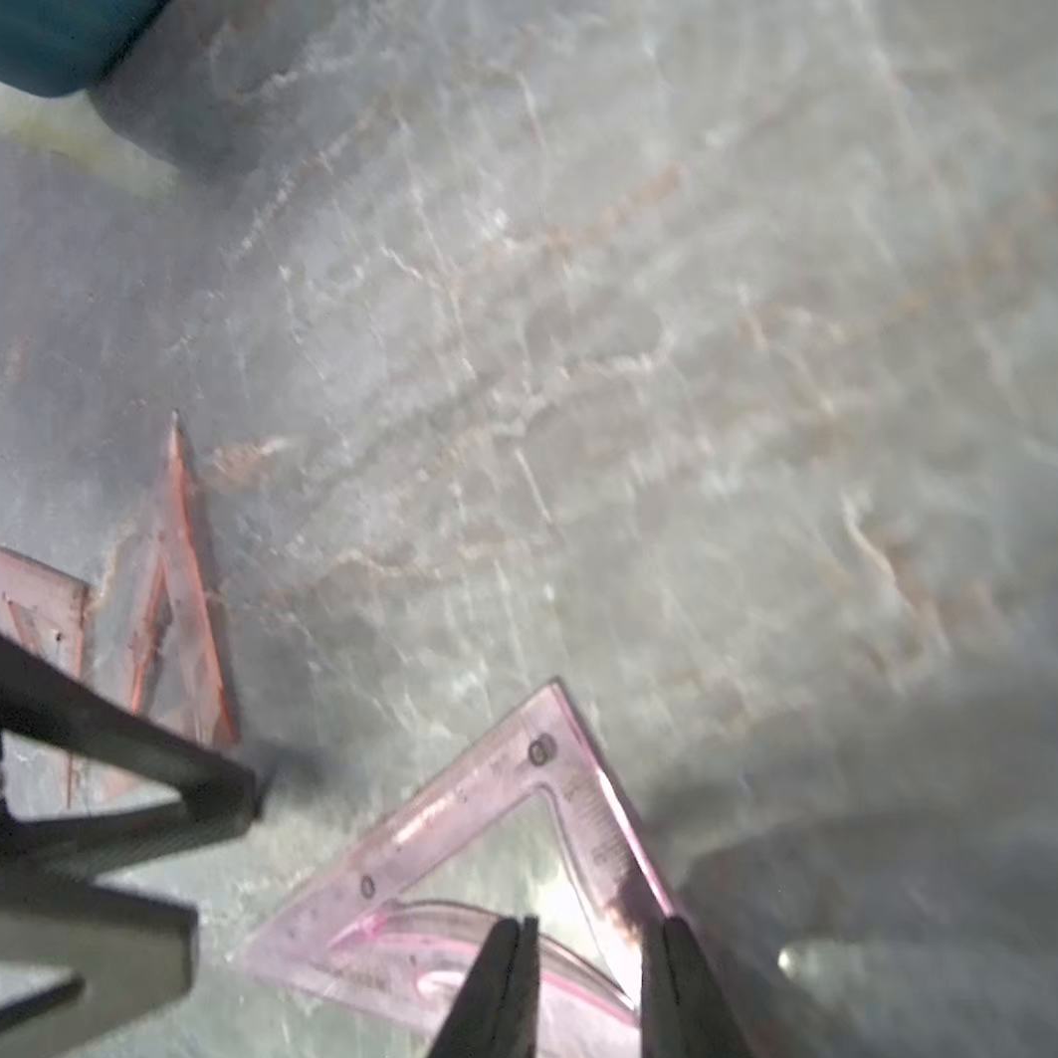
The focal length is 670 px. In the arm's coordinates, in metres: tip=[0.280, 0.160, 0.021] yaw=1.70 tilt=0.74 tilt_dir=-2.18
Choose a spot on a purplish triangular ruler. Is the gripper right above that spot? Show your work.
Purplish triangular ruler: pixel (355, 948)
Where the gripper would land: (630, 927)
Gap right in the picture ≈ -0.067 m
Gap up in the picture ≈ -0.022 m
Picture right, in the arm's axes = (cos(yaw), sin(yaw)) = (cos(1.70), sin(1.70)) = (-0.129, 0.992)
Picture up, in the arm's axes = (-sin(yaw), cos(yaw)) = (-0.992, -0.129)
Move = gap right × picture right + gap up × picture up = -0.067 × (-0.129, 0.992) + (-0.022) × (-0.992, -0.129) = (0.030, -0.064) m
New position = tip + move = (0.280, 0.160) + (0.030, -0.064) = (0.310, 0.096) m
Length of the move = √(0.030² + (-0.064)²) = 0.071 m
Lined up (within 0.02 m)? 0.071 ≥ 0.02, so no
